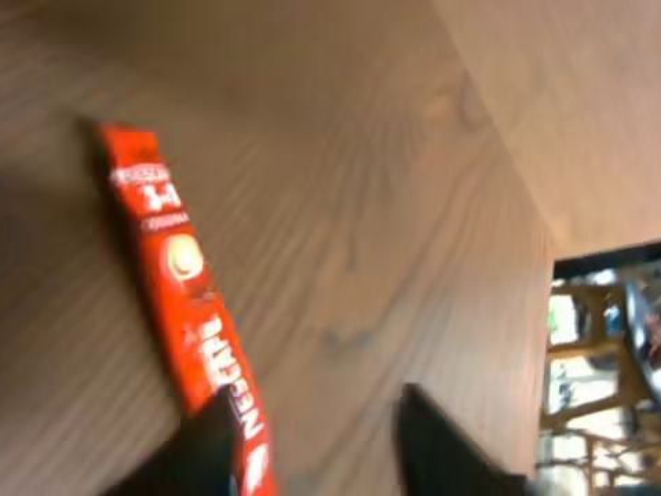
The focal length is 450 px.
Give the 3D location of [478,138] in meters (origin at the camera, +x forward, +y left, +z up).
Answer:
(0.479, -0.157, 0.116)

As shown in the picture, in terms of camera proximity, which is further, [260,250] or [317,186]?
[317,186]

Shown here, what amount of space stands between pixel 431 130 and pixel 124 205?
0.976ft

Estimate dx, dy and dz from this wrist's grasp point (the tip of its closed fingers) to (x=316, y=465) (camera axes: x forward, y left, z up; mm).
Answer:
(109, 3, -66)

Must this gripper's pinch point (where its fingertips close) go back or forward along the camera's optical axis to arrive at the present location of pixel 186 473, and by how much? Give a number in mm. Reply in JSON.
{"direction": "back", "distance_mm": 36}

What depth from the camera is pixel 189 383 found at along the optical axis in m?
0.161

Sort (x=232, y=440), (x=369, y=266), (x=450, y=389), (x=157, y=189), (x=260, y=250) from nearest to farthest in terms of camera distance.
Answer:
(x=232, y=440), (x=157, y=189), (x=260, y=250), (x=369, y=266), (x=450, y=389)

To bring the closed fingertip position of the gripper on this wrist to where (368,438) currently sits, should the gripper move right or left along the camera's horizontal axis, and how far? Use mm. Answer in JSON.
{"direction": "right", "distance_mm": 24}

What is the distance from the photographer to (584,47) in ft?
1.564

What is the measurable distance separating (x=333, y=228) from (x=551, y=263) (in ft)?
1.425

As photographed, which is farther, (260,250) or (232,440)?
(260,250)

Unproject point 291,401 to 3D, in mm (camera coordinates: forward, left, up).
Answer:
(202, 18, -70)

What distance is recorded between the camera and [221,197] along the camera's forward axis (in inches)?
7.80

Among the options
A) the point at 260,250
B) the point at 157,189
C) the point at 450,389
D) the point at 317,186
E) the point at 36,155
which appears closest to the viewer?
the point at 36,155

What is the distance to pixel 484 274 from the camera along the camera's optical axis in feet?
1.326

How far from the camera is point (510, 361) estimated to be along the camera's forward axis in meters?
0.405

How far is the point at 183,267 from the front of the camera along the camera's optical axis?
0.536ft

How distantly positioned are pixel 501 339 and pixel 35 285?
367mm

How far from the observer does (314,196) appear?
0.248 metres

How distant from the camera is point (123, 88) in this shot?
17.3 centimetres

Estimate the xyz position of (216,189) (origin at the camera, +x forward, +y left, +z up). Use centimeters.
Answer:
(19.7, 5.0, 2.6)

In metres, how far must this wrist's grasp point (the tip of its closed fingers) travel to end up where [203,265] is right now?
0.092

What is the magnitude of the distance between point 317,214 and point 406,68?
0.676ft

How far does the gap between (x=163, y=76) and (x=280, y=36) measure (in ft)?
0.311

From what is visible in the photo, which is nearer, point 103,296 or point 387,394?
point 103,296

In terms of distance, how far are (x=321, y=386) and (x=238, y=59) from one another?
6.67 inches

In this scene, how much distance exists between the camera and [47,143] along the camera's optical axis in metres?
0.147
